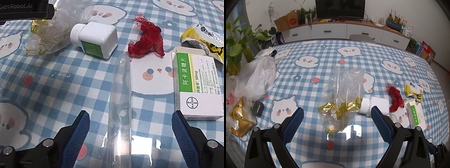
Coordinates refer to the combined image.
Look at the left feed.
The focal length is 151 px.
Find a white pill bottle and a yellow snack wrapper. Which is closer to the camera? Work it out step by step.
White pill bottle: pixel (95, 38), depth ≈ 19.8 cm
Yellow snack wrapper: pixel (209, 41), depth ≈ 24.5 cm
Compare the depths: 19.8 < 24.5
Answer: white pill bottle
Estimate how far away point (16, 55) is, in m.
0.234
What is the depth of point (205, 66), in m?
0.193
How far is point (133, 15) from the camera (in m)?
0.290
